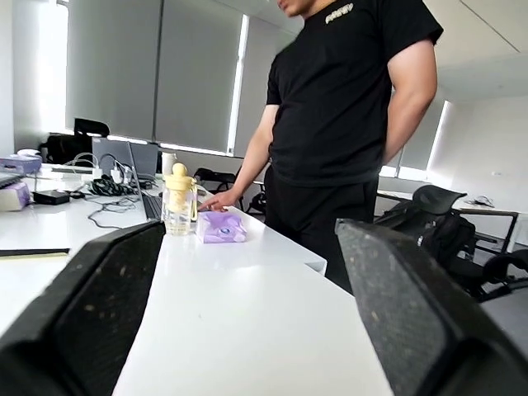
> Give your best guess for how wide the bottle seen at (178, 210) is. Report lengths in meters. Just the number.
0.084
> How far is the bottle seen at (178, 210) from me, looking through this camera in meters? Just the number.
0.644
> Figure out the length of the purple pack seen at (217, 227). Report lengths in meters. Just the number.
0.122
